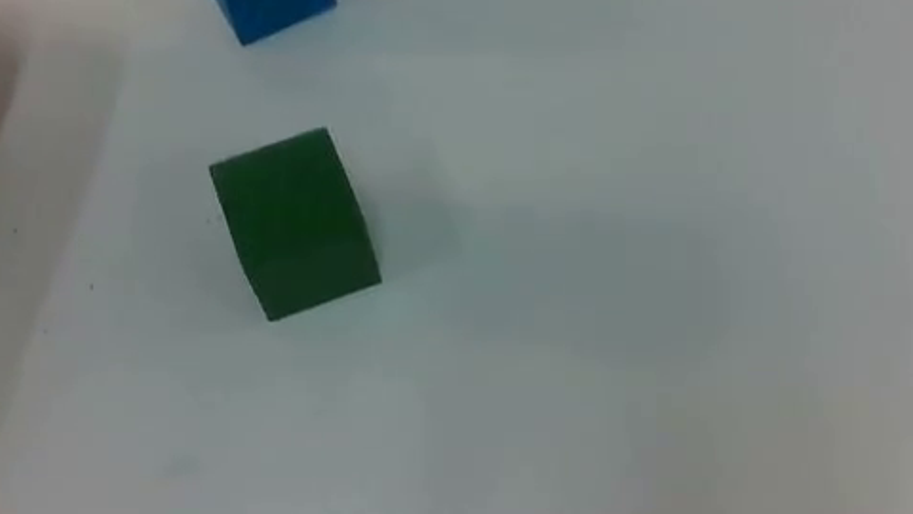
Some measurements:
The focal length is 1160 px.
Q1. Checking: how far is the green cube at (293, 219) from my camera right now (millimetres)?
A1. That's 433mm.

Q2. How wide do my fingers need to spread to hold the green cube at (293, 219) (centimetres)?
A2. I'd estimate 4.9cm.

